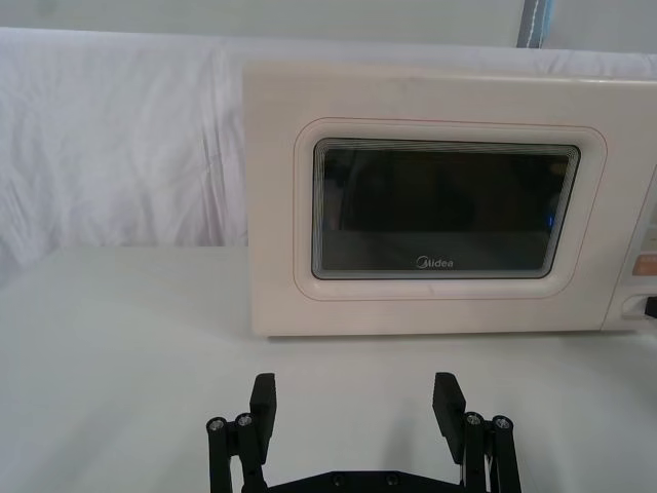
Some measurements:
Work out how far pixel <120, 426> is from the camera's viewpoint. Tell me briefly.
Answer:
The depth of pixel <120, 426> is 12.2in.
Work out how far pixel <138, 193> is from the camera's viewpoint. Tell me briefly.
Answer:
The depth of pixel <138, 193> is 26.3in.
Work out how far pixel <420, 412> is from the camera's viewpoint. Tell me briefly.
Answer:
The depth of pixel <420, 412> is 12.7in.
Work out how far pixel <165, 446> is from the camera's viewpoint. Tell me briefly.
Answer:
The depth of pixel <165, 446> is 11.5in.
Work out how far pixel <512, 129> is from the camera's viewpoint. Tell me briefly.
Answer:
The depth of pixel <512, 129> is 12.8in.
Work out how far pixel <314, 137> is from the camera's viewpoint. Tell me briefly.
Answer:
The depth of pixel <314, 137> is 12.4in.
